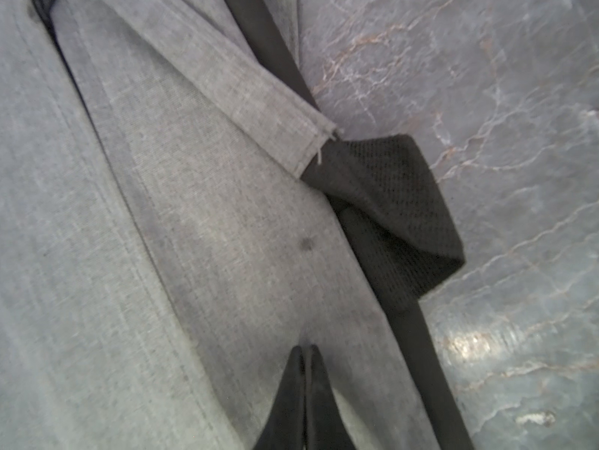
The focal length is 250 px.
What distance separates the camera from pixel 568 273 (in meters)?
0.092

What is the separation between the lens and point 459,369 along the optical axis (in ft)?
0.343

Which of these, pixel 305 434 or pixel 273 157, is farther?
pixel 273 157

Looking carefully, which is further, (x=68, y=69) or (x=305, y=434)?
(x=68, y=69)

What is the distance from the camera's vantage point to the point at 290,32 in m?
0.105

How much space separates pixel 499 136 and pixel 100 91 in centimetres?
14.9

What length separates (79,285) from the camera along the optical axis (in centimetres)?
9.6

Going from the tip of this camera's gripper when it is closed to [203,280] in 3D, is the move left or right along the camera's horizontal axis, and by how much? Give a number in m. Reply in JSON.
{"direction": "left", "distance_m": 0.035}

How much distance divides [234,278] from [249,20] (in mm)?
86

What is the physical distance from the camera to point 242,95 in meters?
0.084

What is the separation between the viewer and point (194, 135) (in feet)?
0.296

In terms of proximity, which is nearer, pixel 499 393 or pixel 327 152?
pixel 327 152

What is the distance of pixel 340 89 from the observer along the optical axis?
0.106m

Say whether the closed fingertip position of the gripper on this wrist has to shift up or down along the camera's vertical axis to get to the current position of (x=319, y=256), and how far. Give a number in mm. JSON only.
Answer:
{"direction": "up", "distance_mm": 40}

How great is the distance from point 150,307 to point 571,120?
16.2 centimetres

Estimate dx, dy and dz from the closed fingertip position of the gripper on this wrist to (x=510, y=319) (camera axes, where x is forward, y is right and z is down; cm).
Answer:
(0.2, 8.1, -1.6)

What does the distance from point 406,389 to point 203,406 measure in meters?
0.072

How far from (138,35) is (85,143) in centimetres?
4.3

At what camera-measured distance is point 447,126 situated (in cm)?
9.8

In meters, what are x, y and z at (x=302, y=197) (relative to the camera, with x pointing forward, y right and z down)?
(0.086, 0.001, -0.009)

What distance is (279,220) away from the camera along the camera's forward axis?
0.286ft

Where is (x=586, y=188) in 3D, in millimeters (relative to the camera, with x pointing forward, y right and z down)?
(88, 100, -12)

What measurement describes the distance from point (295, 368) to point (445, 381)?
54 mm

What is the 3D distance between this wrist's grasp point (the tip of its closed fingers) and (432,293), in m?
0.060

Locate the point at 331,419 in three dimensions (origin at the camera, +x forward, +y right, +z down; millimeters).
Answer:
(66, 8, 47)
